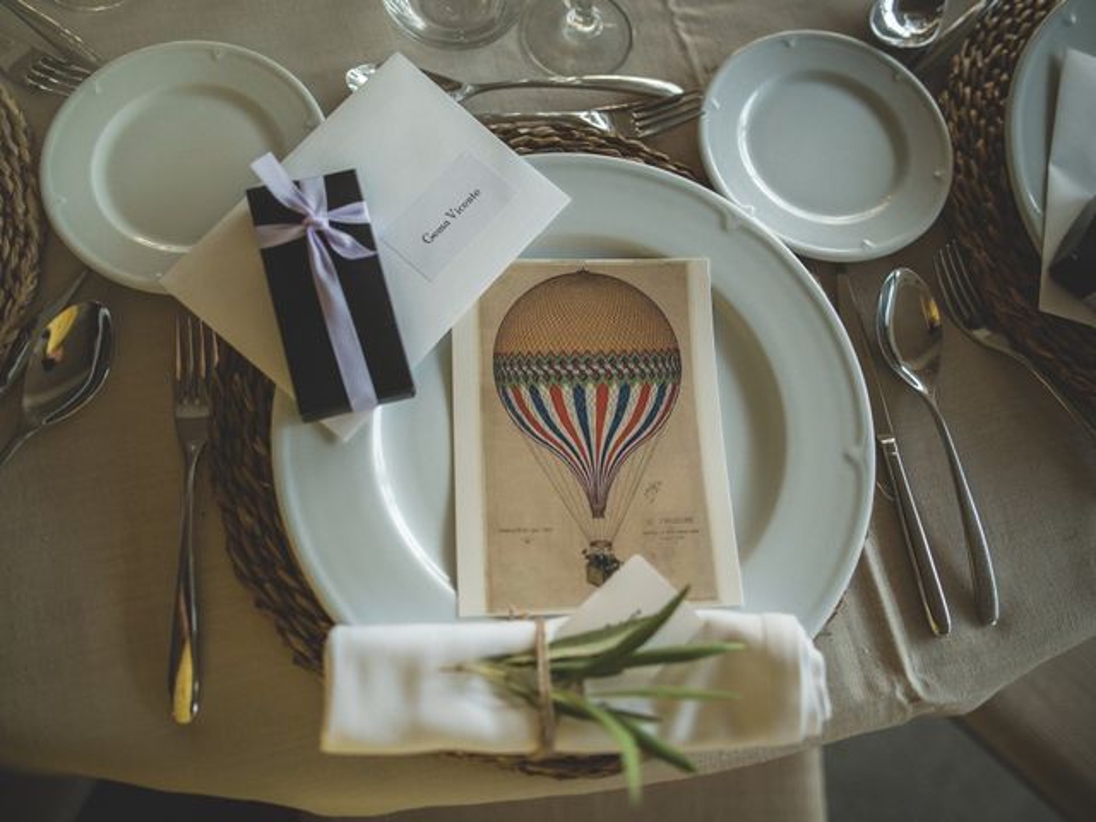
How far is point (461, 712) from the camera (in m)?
0.434
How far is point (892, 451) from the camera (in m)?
0.595
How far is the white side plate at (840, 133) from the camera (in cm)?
64.9
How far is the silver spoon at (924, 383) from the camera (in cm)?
61.9
